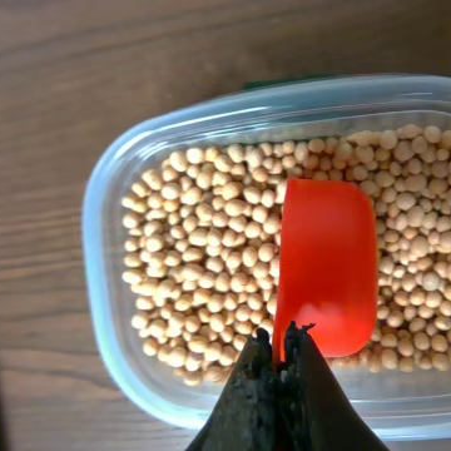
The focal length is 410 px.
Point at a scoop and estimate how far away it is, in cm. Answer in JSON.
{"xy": [328, 239], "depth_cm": 12.6}
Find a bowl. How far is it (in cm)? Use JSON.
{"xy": [424, 405], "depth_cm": 14.1}
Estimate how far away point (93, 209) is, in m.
0.152
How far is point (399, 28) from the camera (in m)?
0.191
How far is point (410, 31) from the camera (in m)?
0.190
